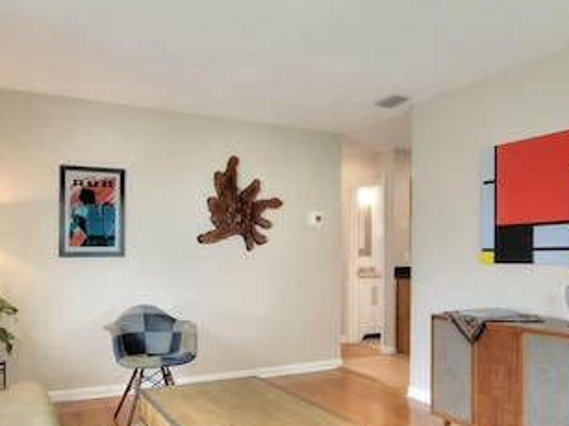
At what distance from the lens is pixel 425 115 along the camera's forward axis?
4574 mm

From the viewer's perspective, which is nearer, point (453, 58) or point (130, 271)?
point (453, 58)

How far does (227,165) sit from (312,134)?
978 millimetres

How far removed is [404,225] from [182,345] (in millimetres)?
3893

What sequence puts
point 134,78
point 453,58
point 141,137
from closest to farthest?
point 453,58 → point 134,78 → point 141,137

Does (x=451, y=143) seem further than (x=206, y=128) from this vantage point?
No

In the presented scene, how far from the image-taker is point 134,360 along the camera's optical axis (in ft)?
13.0

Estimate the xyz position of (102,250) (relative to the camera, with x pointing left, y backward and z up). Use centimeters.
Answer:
(147, -492, -33)

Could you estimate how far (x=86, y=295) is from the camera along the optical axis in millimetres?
4834

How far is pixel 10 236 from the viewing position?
184 inches

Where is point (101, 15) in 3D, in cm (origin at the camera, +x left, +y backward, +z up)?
(93, -327, 100)

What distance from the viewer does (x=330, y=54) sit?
12.2 ft

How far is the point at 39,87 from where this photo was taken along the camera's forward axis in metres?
4.67

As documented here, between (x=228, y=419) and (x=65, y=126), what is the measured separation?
10.7 feet

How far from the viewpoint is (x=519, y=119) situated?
370cm

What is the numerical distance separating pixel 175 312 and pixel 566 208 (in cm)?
330

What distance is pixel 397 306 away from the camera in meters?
6.94

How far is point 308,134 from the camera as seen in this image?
5.85m

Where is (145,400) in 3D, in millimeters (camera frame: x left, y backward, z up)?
(676, -2837, -930)

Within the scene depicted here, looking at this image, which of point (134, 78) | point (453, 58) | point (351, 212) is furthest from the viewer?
point (351, 212)

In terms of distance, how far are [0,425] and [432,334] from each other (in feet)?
7.93

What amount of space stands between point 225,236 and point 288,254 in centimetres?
68

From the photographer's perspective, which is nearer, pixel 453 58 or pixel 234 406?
pixel 234 406
